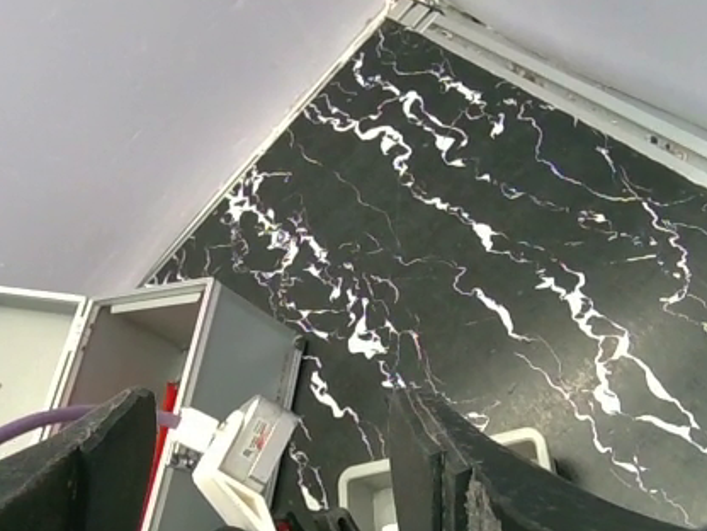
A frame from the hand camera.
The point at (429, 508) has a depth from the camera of 10.6 centimeters.
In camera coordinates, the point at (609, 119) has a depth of 51.3 centimeters.
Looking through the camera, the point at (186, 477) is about 43.8 centimeters away.
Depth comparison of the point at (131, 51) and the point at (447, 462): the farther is the point at (131, 51).
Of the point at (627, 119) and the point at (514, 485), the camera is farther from the point at (627, 119).
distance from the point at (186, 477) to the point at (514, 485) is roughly 39.4 centimeters
